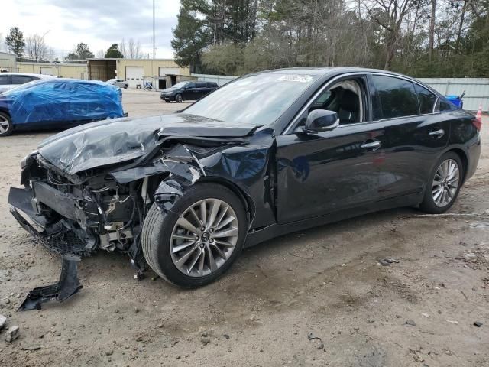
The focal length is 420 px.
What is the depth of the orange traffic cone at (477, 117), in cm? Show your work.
Endpoints: (480, 105), (477, 129)
Physical size ≈ 30.2 cm
Apparent size = √((480 − 477)² + (129 − 105)²) = 24 px
Depth = focal length × physical size ÷ apparent size = 420 × 30.2 ÷ 24 = 528.5 cm
